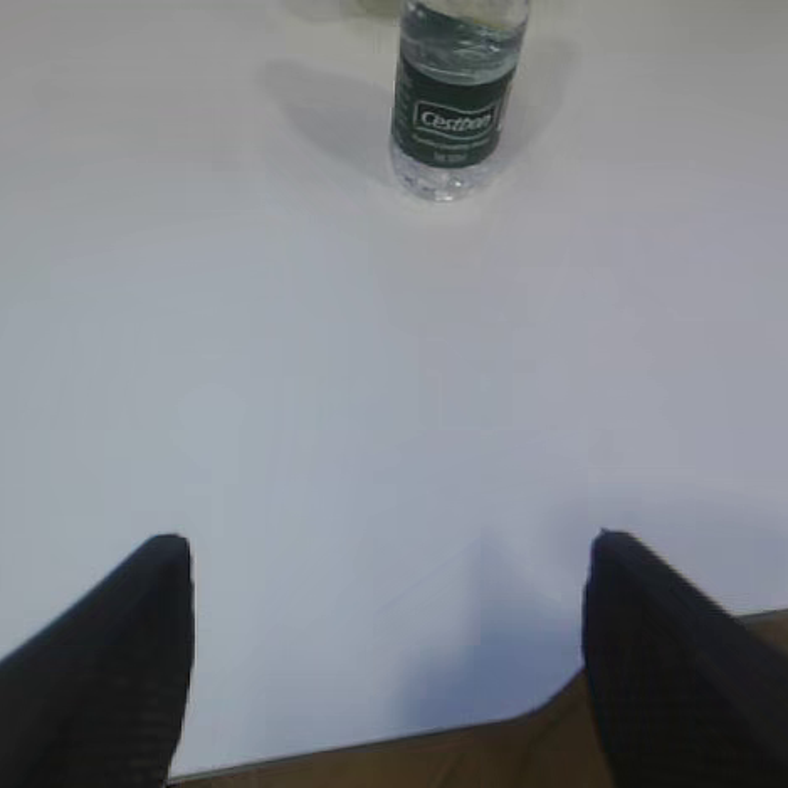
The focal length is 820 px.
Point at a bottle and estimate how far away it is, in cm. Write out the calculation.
Location: (461, 46)
Opposite edges: (395, 92), (505, 102)
Span in pixels = sqrt((505 - 395)**2 + (102 - 92)**2) = 110 px
True span ~ 5.5 cm
Distance from the camera = focal length * true span / span in pixels = 820 * 5.5 / 110 = 41.0 cm
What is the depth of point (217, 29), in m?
0.521
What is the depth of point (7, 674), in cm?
8.2
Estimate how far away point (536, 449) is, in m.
0.377
